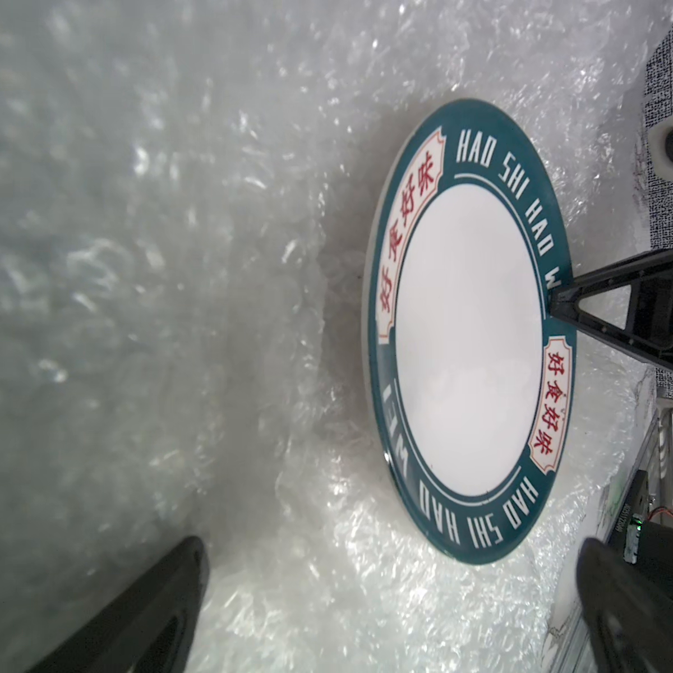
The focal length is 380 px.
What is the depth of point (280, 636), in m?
0.11
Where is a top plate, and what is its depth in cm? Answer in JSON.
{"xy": [467, 349], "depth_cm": 16.8}
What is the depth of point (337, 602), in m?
0.13
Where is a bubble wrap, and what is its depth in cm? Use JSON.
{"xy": [111, 174], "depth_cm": 7.7}
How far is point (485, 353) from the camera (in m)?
0.18
